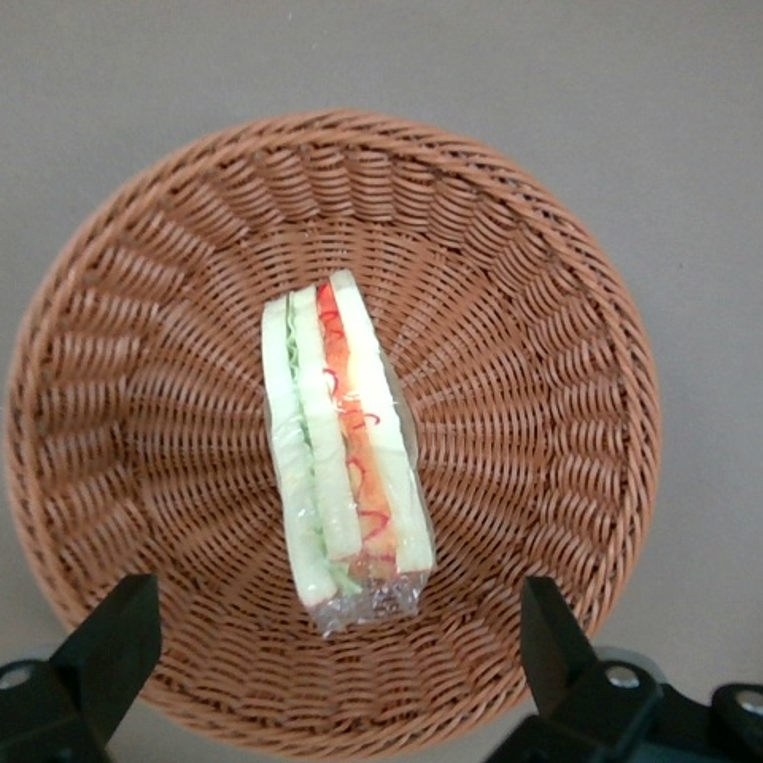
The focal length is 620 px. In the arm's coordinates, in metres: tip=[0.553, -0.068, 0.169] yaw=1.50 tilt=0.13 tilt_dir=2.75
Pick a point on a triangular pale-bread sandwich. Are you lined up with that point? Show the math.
Triangular pale-bread sandwich: pixel (345, 453)
Going straight down, the gripper lands at: (348, 545)
Error right in the image: about -0.001 m
Error up in the image: about 0.028 m
Image right, in the arm's axes = (cos(yaw), sin(yaw)) = (cos(1.50), sin(1.50)) = (0.071, 0.997)
Image up, in the arm's axes = (-sin(yaw), cos(yaw)) = (-0.997, 0.071)
Move = error right * image right + error up * image up = -0.001 * (0.071, 0.997) + 0.028 * (-0.997, 0.071) = (-0.028, 0.001) m
Target = tip + move = (0.553, -0.068) + (-0.028, 0.001) = (0.525, -0.067) m
Length of the move = sqrt((-0.028)^2 + 0.001^2) = 0.028 m
Lined up (within 0.02 m)? 0.028 >= 0.02, so no
